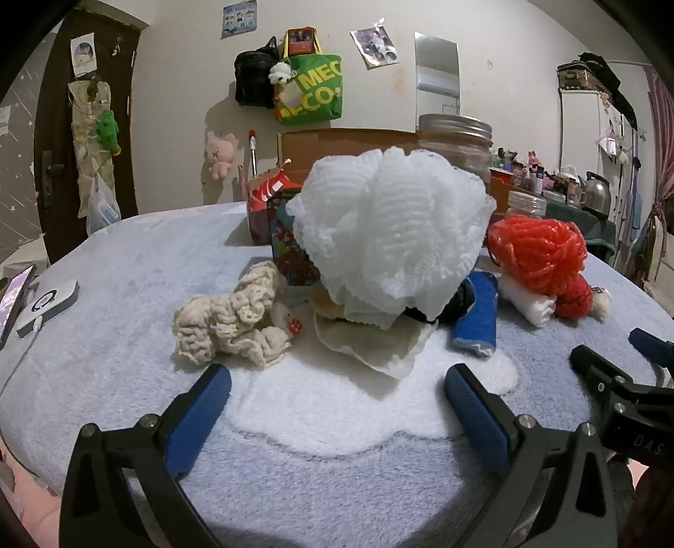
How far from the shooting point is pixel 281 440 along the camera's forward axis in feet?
0.272

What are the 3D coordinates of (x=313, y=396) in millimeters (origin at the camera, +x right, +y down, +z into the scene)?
(-10, 43, 102)

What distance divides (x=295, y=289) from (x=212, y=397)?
0.106m

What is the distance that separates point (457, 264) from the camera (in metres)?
0.091

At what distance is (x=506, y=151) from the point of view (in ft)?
3.873

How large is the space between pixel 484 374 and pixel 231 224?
0.345m

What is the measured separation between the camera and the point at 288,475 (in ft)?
0.231

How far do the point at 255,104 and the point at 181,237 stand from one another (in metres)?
1.144

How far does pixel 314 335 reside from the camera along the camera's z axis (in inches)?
5.37

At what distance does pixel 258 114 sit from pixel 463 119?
1.401m

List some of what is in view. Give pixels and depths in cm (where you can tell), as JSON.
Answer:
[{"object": "folded cloth", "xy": [371, 342], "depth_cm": 12.3}, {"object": "white mesh puff", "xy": [392, 228]}]

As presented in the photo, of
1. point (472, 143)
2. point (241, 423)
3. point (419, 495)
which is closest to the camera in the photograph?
point (419, 495)

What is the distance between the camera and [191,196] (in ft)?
4.253

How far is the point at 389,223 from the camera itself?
0.089 meters

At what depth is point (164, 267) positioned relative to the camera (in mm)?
213

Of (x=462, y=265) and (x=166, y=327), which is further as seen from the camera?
(x=166, y=327)

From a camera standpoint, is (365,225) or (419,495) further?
(365,225)

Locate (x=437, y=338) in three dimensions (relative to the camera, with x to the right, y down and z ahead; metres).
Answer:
(0.055, 0.025, 0.133)
